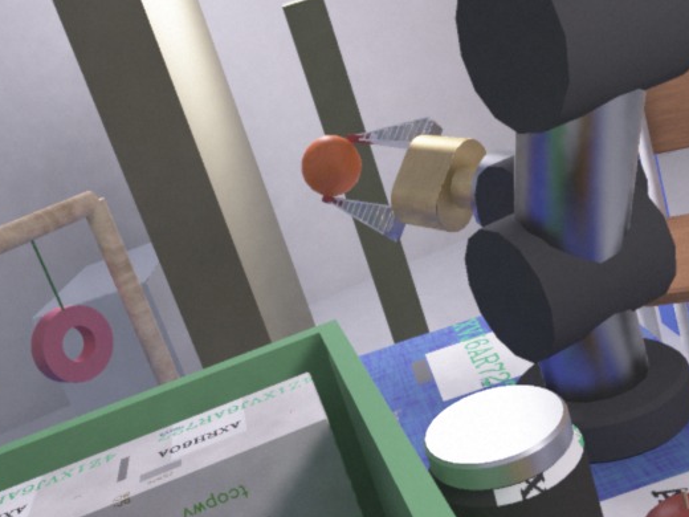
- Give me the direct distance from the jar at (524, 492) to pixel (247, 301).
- 121.2 centimeters
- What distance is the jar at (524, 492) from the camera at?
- 35.5 centimeters
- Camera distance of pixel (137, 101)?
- 143.8 centimeters
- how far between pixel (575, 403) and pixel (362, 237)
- 107.1 centimeters
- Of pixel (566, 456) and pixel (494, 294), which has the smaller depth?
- Pixel (566, 456)
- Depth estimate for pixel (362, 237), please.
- 161.8 centimeters
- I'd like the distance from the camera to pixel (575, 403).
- 56.5 centimeters
